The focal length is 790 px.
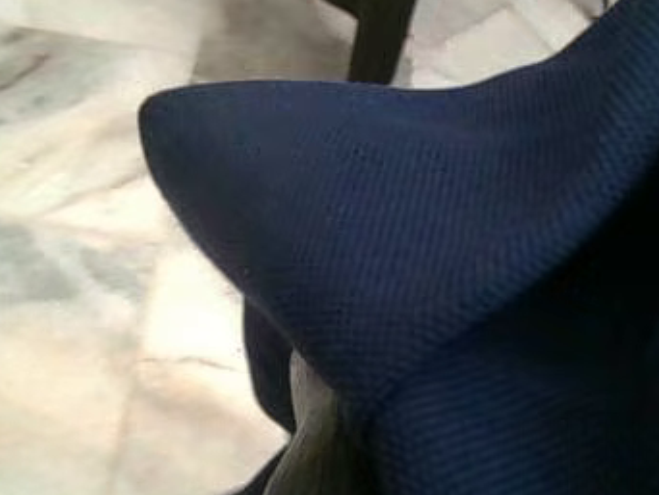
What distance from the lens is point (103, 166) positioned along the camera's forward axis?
927mm

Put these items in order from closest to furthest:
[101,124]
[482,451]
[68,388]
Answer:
[482,451]
[68,388]
[101,124]

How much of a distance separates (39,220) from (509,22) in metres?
0.740

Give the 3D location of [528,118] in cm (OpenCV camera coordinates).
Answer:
(1.9, -1.2, 7.4)

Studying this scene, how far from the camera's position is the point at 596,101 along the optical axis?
0.068 meters

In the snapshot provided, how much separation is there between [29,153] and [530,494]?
37.20 inches

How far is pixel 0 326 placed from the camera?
2.668 feet

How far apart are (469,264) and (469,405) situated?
1.1cm

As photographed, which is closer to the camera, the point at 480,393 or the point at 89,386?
the point at 480,393

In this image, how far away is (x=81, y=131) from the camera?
3.099 ft

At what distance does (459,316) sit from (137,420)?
77.5 centimetres

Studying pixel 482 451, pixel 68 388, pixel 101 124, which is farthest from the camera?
pixel 101 124

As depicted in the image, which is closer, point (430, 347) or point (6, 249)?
point (430, 347)

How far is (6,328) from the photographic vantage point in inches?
32.06

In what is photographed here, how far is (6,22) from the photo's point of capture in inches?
39.72

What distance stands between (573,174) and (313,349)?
0.026m

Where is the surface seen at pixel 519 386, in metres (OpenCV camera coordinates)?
(0.015, 0.011, 0.061)

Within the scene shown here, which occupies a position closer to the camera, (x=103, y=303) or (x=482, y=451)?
(x=482, y=451)

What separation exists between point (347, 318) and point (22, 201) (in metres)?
0.896

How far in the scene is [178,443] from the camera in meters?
0.783

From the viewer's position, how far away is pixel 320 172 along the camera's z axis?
7.6cm

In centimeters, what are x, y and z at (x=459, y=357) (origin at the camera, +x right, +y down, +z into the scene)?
(1.0, 0.9, 6.2)

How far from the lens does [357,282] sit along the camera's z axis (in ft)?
0.211
